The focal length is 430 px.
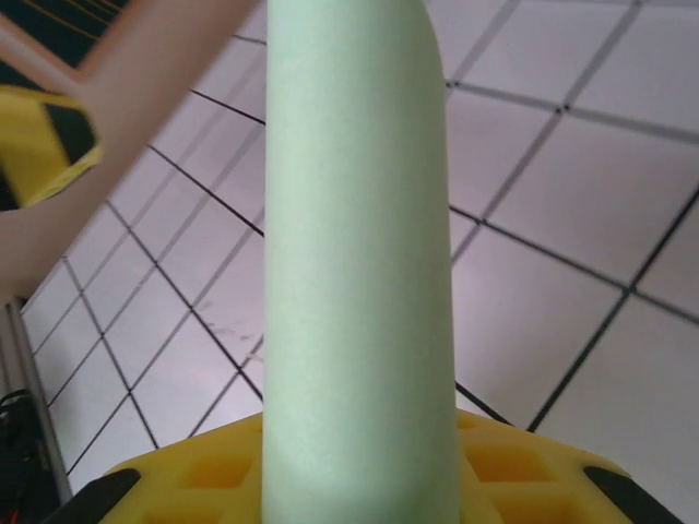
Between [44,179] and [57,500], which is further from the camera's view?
[57,500]

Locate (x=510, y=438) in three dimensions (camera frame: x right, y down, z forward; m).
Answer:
(0.027, 0.029, 0.072)

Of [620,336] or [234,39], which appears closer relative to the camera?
[620,336]

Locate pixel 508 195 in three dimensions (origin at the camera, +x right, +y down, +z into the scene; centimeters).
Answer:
(11.0, -4.9, 29.7)

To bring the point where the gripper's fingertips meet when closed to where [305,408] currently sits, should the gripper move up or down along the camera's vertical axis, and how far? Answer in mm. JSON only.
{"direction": "up", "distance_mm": 18}

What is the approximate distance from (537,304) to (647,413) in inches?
3.01

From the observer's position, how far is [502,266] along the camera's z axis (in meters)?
0.28

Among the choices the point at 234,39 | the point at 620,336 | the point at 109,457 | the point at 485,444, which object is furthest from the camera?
the point at 234,39

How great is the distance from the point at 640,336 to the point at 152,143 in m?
0.63

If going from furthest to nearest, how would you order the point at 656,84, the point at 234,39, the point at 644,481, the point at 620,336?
the point at 234,39, the point at 656,84, the point at 620,336, the point at 644,481

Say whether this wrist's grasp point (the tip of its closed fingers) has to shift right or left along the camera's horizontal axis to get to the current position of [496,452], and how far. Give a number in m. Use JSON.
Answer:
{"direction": "right", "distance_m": 0.022}

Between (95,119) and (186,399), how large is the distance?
445 mm

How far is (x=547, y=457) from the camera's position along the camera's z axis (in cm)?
6.6

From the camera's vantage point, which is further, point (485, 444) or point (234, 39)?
point (234, 39)

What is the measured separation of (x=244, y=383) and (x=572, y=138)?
30.4cm

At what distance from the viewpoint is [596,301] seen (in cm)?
24.2

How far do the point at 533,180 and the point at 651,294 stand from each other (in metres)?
0.10

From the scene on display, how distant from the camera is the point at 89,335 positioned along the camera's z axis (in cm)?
49.5

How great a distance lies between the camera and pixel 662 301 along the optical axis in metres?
0.23

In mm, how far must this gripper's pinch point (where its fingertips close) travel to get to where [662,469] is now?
189

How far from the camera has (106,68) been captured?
0.58 m

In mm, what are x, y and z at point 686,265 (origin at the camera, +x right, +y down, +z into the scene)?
(179, 0, 227)

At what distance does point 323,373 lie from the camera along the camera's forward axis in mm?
47

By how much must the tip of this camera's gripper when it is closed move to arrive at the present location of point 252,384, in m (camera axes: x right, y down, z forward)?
(-0.079, 0.060, 0.250)

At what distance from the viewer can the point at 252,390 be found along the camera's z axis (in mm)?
341

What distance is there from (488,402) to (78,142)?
252mm

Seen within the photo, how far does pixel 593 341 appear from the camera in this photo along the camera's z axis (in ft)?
0.77
